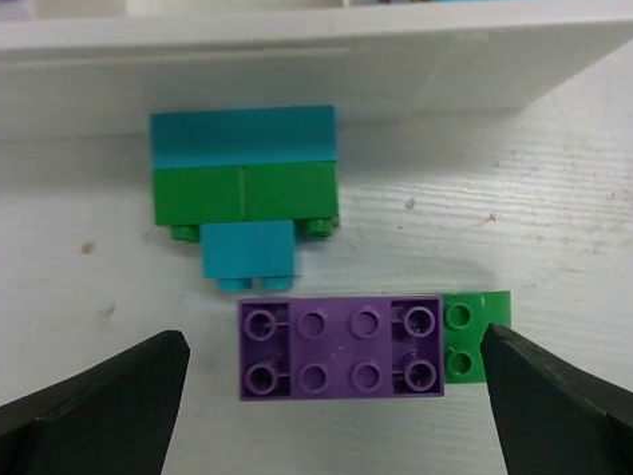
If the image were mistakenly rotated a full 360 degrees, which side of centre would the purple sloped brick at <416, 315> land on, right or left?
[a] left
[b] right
[b] right
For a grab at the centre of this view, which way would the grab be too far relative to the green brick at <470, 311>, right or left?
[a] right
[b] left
[b] left
